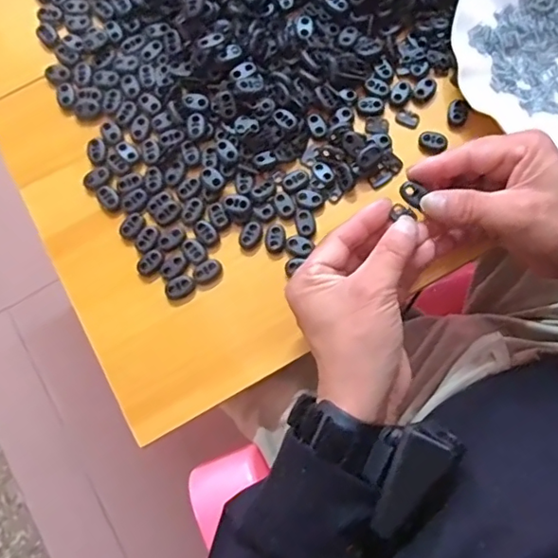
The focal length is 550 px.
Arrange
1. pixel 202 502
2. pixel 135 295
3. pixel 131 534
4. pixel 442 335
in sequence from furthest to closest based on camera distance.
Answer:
pixel 131 534 → pixel 442 335 → pixel 135 295 → pixel 202 502

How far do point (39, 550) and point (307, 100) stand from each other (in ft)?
2.626

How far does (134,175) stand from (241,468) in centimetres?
23.1

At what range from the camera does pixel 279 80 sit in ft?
1.395

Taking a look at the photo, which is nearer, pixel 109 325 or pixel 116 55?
pixel 109 325

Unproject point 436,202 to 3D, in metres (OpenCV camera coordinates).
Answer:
(0.101, -0.050, 0.347)

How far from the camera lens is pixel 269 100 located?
0.422 metres

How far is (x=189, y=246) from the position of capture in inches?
16.41

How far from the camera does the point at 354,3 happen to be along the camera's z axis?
0.428m

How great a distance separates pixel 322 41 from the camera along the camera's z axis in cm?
42.8

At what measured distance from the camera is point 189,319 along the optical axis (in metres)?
0.413

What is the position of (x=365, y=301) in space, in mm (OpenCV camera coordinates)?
(51, 13, 319)

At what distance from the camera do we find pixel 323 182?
41.4cm

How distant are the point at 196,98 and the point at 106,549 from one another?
28.32 inches

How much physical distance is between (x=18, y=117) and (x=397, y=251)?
321 millimetres

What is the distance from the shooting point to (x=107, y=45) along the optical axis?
0.461 metres

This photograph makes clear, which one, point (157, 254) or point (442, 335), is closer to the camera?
point (157, 254)

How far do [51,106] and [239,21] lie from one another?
163 mm

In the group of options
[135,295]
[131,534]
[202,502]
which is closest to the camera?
[202,502]

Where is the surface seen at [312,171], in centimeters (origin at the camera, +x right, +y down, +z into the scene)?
(2.6, -8.1, 41.6)

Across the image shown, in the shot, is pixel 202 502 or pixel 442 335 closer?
pixel 202 502

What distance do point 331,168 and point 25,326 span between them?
2.393 ft

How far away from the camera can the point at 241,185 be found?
421mm
